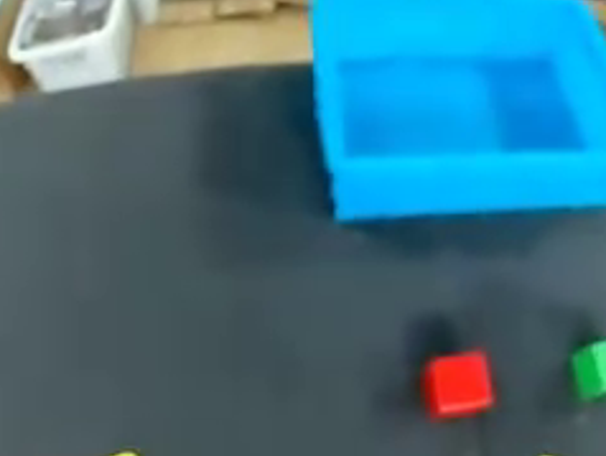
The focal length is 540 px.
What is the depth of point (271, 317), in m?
0.328
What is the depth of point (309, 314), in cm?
33.0
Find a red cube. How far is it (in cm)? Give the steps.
Position in the image: (459, 385)
Opposite edges: (424, 390), (492, 379)
Span in the image = √((492 - 424)² + (390 - 379)²) = 69 px
True span ≈ 3.9 cm
Depth = focal length × true span / span in the image = 540 × 3.9 / 69 = 30.5 cm
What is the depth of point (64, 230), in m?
0.341
